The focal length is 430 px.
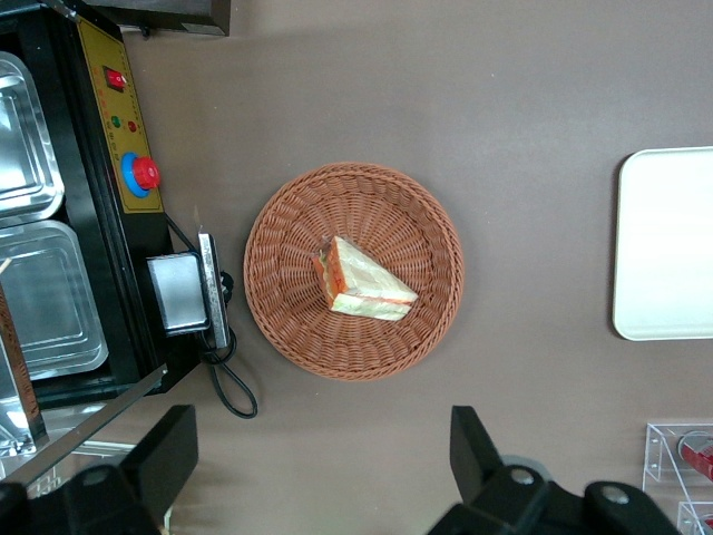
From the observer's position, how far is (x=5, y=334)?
1.196ft

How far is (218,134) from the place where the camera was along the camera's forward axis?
60.4 cm

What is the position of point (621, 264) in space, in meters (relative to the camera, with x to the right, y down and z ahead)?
(0.367, -0.012, 0.602)

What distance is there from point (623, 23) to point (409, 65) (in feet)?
0.917

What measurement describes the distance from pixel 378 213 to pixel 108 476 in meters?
0.515

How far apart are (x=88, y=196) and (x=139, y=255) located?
0.089m

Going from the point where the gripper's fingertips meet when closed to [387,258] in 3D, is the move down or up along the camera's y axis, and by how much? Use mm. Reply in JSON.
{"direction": "up", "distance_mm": 74}

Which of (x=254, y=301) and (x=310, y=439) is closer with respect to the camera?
(x=254, y=301)

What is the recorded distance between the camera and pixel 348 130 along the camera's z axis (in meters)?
0.595

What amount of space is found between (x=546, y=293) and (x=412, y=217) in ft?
0.733

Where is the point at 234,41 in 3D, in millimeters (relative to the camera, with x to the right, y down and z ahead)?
(-170, -315, 585)

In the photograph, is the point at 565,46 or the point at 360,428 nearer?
the point at 565,46

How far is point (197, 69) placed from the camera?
59.2cm

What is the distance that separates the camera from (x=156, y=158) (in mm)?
614

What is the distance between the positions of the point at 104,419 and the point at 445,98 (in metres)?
0.550

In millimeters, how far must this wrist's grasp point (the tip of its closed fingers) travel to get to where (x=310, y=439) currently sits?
554

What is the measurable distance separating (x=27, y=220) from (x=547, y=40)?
0.696m

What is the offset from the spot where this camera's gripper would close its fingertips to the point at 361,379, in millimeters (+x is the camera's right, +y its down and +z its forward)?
(15, 93, 430)

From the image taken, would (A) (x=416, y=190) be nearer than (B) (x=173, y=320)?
Yes

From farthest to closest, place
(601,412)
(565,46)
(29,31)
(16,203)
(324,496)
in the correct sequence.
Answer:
(324,496), (601,412), (565,46), (16,203), (29,31)

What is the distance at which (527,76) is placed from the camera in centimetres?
57.3

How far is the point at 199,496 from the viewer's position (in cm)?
70.0

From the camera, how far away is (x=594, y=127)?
0.579 metres

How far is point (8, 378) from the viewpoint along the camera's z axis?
366 mm

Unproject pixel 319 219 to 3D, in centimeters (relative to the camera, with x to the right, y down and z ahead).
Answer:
(-5.6, -7.6, 60.2)

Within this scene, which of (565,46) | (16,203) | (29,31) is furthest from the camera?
(565,46)

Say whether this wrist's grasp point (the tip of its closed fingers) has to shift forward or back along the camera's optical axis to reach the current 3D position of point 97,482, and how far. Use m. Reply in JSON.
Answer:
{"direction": "back", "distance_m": 0.062}
